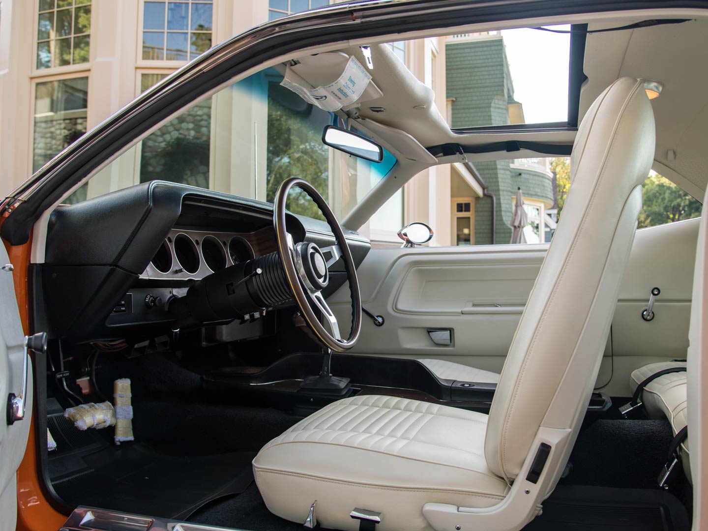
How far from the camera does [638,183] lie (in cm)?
104

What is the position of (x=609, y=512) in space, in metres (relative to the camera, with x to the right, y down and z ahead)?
(0.66, 0.63, 1.35)

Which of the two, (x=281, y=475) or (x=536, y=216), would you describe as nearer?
(x=281, y=475)

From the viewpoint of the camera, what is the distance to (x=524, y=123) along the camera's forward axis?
2123 mm

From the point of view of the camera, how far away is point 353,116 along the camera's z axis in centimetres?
203

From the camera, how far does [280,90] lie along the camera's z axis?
13.8 feet

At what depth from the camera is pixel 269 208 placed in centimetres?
194

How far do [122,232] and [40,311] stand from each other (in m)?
0.27

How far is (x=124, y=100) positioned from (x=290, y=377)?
427 centimetres

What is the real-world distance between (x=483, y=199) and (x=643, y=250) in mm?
5124

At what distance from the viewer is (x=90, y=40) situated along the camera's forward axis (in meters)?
5.48

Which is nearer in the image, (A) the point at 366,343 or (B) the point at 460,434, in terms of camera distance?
(B) the point at 460,434

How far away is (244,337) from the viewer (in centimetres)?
236

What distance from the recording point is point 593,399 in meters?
1.67

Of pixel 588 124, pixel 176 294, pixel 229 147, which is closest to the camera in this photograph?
pixel 588 124

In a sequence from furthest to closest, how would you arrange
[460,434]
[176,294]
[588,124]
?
[176,294] > [460,434] > [588,124]

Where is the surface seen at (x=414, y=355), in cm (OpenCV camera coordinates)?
(27, 40, 233)

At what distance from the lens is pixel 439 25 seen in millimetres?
935

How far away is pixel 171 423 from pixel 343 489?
1246 mm

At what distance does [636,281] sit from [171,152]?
14.2 ft

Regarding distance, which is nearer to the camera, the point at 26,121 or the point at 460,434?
the point at 460,434

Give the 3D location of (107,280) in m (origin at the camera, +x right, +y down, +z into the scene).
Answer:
(-0.64, 0.04, 1.38)

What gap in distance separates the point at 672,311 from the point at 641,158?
46.4 inches
